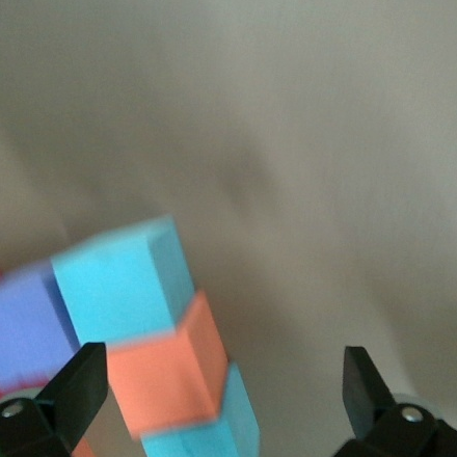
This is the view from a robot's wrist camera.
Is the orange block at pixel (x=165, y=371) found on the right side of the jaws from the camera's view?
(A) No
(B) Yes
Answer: A
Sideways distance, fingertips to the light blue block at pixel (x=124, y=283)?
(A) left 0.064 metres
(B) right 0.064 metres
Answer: A
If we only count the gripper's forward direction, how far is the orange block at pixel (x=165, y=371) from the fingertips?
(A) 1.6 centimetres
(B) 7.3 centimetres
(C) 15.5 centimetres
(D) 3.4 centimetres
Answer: B
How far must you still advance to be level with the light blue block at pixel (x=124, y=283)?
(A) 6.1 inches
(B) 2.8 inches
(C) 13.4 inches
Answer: B
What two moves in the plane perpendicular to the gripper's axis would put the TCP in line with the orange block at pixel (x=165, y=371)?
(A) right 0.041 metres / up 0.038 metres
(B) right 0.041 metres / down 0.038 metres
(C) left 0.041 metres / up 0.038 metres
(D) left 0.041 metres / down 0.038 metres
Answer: D
